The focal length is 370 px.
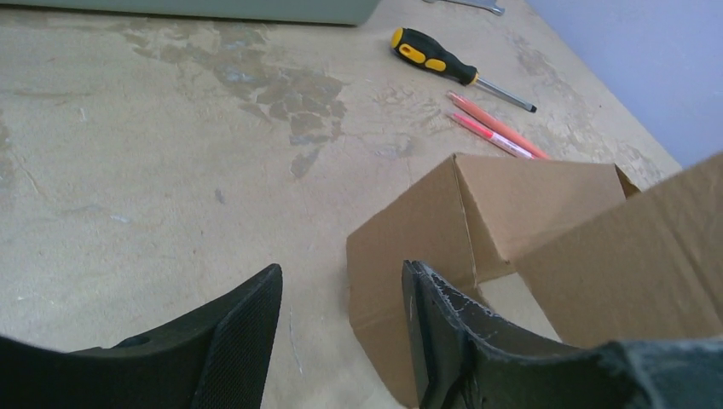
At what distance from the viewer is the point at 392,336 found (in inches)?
7.14

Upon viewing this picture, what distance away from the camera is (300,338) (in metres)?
0.205

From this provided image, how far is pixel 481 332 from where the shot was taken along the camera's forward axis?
0.270 feet

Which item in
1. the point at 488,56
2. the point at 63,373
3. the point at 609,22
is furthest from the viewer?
the point at 609,22

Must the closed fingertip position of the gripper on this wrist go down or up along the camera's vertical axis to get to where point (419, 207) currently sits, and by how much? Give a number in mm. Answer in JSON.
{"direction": "up", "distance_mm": 24}

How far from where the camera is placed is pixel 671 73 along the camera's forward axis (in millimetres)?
563

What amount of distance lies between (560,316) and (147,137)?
23.9cm

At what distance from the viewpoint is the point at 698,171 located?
95 millimetres

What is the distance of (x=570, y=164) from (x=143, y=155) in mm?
253

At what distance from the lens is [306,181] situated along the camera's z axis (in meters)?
0.259

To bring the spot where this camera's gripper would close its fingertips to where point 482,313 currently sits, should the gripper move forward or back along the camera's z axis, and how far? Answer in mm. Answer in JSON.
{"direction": "back", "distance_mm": 52}

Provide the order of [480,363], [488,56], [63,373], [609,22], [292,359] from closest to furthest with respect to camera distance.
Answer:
[63,373], [480,363], [292,359], [488,56], [609,22]

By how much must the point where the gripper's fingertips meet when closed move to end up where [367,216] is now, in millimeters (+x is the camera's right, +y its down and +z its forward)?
(8, -18, 117)

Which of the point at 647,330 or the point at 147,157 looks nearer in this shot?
the point at 647,330

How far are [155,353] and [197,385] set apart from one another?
15 mm

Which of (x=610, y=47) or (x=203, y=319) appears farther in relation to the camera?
(x=610, y=47)

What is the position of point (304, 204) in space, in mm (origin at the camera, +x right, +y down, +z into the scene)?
(-42, -2, 248)

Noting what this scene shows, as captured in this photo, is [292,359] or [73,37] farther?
[73,37]

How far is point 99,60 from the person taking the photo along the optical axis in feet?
0.778

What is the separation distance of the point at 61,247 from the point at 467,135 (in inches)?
12.79

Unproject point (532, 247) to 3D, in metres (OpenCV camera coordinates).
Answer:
(0.068, 0.016, 0.150)

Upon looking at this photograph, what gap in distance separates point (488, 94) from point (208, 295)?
1.196ft

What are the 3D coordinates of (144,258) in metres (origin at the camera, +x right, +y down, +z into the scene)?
(-0.118, 0.027, 0.192)

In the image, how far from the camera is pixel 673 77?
1.848 feet

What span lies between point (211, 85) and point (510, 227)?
0.228 metres

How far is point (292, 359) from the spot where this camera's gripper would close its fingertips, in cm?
8.3

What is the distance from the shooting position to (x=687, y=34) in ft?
1.758
